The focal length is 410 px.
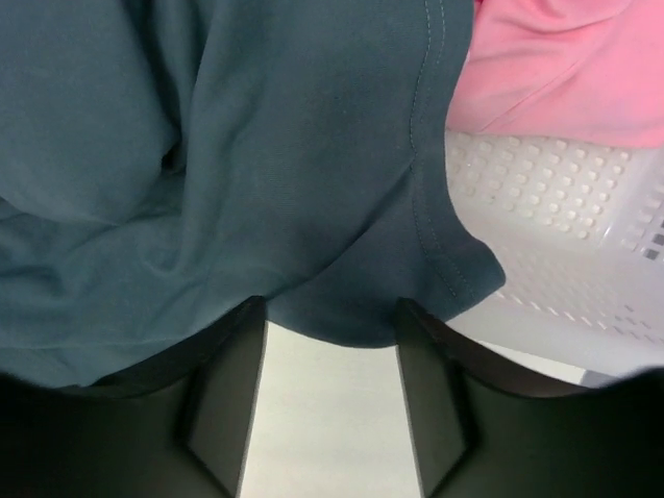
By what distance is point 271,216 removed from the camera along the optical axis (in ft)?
0.498

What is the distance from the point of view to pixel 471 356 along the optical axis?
8.8 centimetres

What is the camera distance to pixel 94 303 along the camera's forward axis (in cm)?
24.7

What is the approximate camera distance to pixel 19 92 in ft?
0.497

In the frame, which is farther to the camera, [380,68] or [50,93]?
[50,93]

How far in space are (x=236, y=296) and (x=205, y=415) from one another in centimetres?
8.7

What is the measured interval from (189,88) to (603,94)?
21.4 cm

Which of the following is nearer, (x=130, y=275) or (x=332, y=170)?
(x=332, y=170)

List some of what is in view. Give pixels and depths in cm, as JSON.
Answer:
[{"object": "light pink t-shirt", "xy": [563, 73], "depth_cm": 20.7}, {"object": "white lattice basket", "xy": [563, 259], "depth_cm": 26.7}, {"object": "slate-blue shirt", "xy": [260, 155], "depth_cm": 14.8}]

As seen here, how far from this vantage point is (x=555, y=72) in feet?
0.676

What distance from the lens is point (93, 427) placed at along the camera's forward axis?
0.159 feet

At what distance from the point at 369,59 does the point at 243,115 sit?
50 millimetres

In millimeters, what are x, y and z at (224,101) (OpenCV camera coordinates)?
(-39, -53, 147)

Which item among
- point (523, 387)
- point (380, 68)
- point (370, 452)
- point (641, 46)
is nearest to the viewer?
point (523, 387)

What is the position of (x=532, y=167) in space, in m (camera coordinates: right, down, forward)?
(0.130, -0.053, 0.266)

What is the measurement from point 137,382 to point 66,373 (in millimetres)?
236

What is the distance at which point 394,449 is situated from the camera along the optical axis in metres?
0.325

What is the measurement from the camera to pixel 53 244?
232mm
